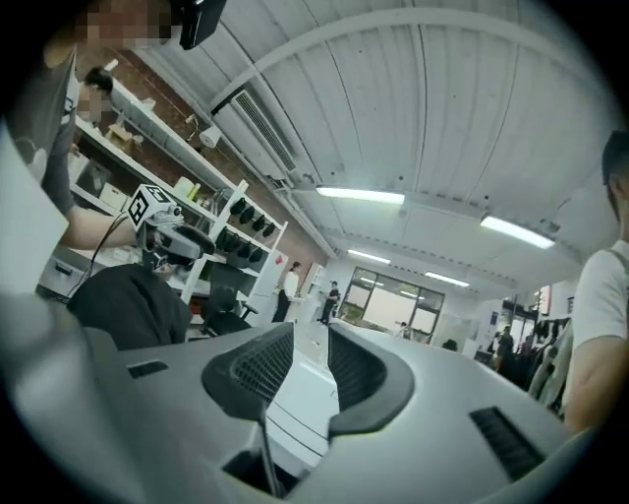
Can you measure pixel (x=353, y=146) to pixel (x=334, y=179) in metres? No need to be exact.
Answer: The distance from pixel (x=353, y=146) to pixel (x=334, y=179) is 0.8 metres.
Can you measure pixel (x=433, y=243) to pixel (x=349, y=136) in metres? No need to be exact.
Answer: The distance from pixel (x=433, y=243) to pixel (x=349, y=136) is 2.7 metres.
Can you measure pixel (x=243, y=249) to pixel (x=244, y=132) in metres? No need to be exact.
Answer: The distance from pixel (x=243, y=249) to pixel (x=244, y=132) is 1.6 metres.
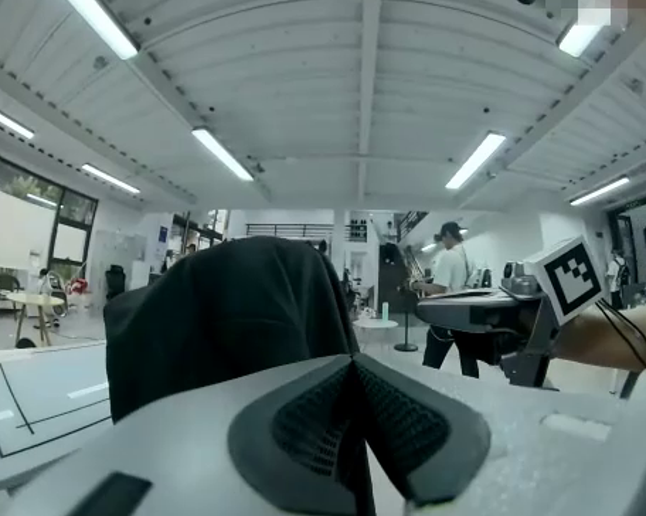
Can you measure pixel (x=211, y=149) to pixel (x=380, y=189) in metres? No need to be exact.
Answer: The distance from pixel (x=211, y=149) to pixel (x=380, y=189) is 2.9 metres.
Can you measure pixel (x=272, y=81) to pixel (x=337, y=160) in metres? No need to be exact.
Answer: The distance from pixel (x=272, y=81) to pixel (x=337, y=160) is 1.4 metres.
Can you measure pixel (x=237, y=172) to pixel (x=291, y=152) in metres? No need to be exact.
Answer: The distance from pixel (x=237, y=172) to pixel (x=291, y=152) is 0.8 metres.
